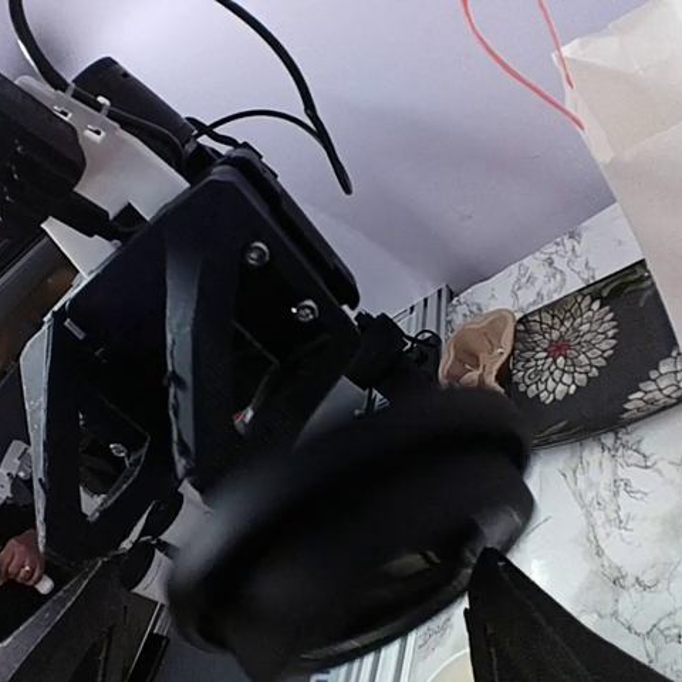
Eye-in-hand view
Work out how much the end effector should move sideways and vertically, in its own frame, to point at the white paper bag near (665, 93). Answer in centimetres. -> Right by 27.3 cm and up by 13.7 cm
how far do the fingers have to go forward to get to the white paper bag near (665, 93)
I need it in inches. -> 9.6 in
